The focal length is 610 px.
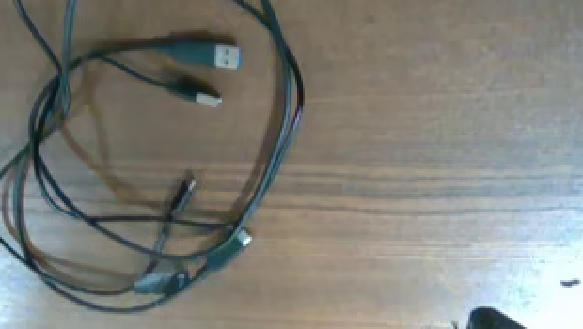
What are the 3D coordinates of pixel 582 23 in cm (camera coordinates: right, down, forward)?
(14.8, -7.3, 32.2)

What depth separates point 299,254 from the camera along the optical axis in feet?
1.236

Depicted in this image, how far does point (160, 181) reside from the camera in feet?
1.231

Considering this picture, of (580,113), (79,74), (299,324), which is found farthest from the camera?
(299,324)

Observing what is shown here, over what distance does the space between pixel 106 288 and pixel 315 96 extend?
0.620 ft

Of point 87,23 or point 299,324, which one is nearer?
point 87,23

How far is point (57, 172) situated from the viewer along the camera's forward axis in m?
0.382

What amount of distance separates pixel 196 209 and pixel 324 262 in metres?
0.084

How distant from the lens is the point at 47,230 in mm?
395

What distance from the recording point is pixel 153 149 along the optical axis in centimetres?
37.0

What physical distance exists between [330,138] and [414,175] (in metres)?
0.052

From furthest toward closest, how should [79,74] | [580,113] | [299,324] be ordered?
[299,324]
[79,74]
[580,113]

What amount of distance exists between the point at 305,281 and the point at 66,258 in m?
0.158

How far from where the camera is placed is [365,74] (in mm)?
342

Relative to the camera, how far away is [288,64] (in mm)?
344

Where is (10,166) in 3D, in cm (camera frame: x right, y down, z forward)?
(-18.4, 0.2, 38.4)

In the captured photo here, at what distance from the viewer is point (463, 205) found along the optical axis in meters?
0.356

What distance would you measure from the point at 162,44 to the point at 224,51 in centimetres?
4.0

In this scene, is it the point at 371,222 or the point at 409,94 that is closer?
the point at 409,94

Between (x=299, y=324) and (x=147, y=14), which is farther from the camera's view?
(x=299, y=324)

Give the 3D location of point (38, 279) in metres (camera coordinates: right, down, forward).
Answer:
(-0.172, 0.078, 0.406)

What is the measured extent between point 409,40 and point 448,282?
14.2cm

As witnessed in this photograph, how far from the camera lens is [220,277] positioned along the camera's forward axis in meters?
0.388
